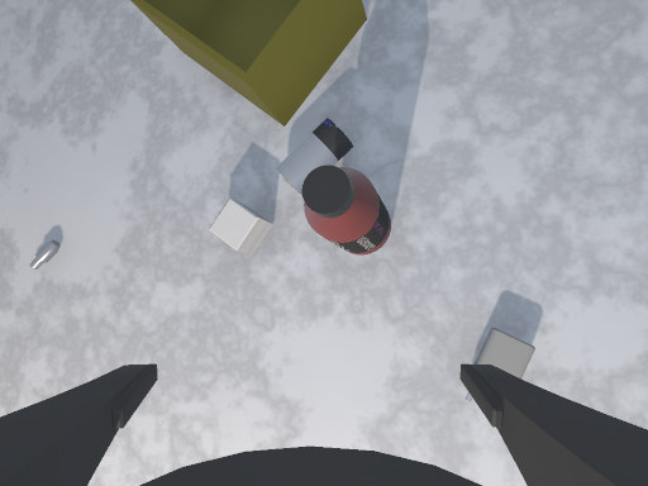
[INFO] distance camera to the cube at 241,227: 0.372 meters
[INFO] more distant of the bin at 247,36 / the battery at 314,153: the bin
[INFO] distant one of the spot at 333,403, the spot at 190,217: the spot at 190,217
